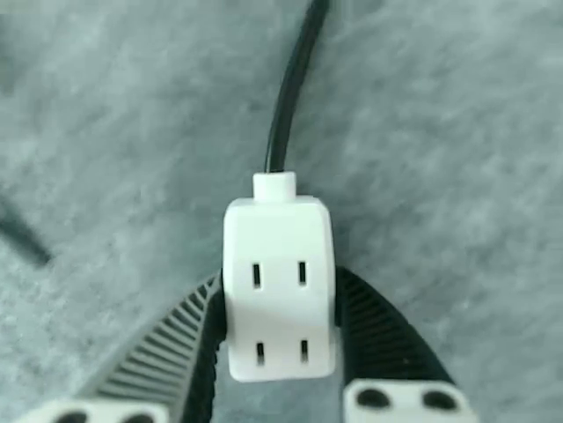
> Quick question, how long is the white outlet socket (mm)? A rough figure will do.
Along its longest axis, the white outlet socket measures 52 millimetres.
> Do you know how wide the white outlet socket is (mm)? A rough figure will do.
The white outlet socket is approximately 27 millimetres in width.
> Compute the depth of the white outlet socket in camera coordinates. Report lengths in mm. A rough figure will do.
In this image, the depth of the white outlet socket is roughly 95 millimetres.
